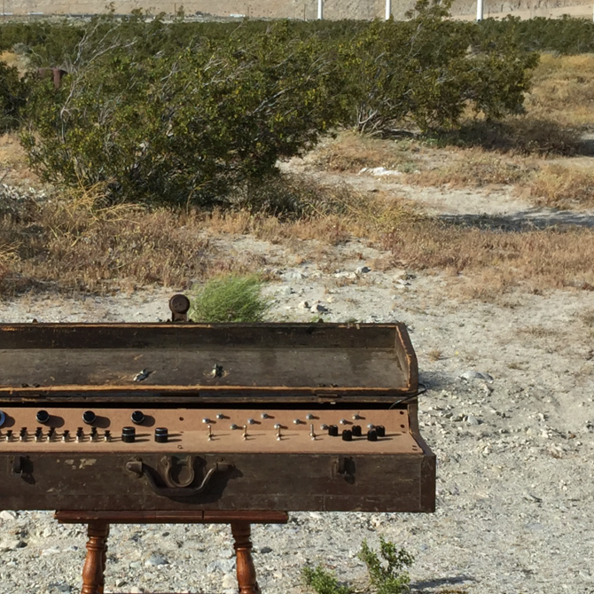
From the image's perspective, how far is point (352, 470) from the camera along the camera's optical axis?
2.62m

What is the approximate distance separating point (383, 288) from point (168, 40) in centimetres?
1000

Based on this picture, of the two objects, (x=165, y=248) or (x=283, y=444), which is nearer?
(x=283, y=444)

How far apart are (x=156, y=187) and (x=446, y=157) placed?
25.2 feet

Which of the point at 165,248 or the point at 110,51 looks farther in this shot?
the point at 110,51

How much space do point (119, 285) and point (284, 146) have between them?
4688mm

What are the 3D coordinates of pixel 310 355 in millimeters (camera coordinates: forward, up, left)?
(2967, -145, -32)

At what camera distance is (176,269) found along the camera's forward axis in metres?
10.7

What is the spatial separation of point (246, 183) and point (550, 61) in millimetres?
23623

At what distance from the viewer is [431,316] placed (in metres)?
9.74

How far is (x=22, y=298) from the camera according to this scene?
32.0 ft

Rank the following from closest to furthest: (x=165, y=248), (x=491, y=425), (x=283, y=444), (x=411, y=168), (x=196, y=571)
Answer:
(x=283, y=444) < (x=196, y=571) < (x=491, y=425) < (x=165, y=248) < (x=411, y=168)

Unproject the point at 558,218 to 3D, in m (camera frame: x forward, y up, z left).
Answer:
(15.24, 0.94, -3.15)

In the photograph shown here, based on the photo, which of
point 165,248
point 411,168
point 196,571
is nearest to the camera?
point 196,571

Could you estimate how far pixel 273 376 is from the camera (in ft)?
9.49

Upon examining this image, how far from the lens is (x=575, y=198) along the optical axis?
1633 cm

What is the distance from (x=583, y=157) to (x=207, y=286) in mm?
13659

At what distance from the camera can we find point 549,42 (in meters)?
47.3

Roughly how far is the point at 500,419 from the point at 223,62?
790cm

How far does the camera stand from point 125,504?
262 centimetres

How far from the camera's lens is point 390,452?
263cm

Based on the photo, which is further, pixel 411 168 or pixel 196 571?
pixel 411 168

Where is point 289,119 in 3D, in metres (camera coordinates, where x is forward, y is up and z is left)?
(14.01, 2.03, 0.10)
